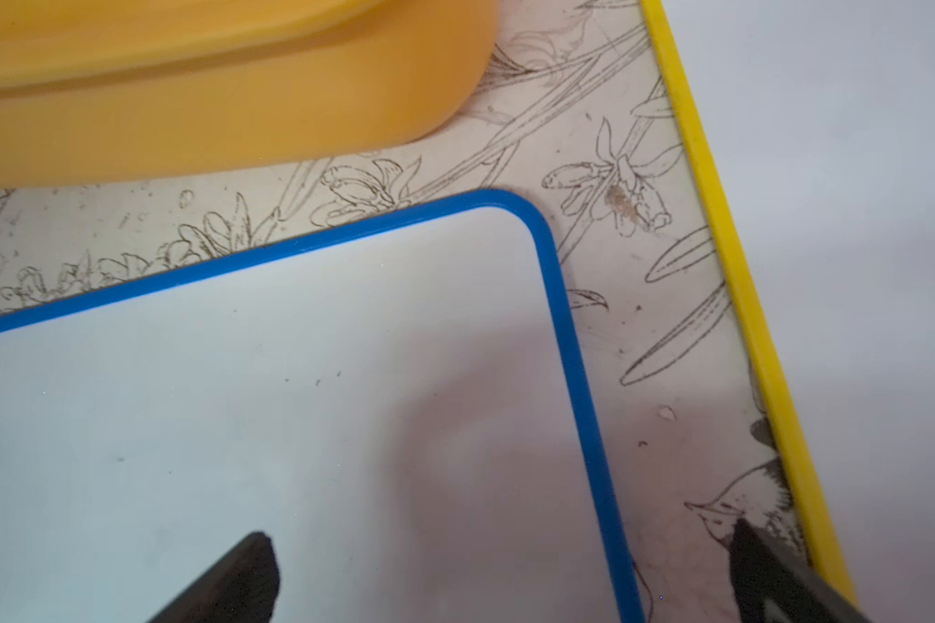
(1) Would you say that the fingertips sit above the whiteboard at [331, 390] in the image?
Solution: No.
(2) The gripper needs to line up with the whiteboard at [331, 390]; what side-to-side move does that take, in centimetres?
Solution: Left by 5.3 centimetres.
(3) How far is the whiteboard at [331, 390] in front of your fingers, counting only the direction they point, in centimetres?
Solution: 5.3 centimetres.
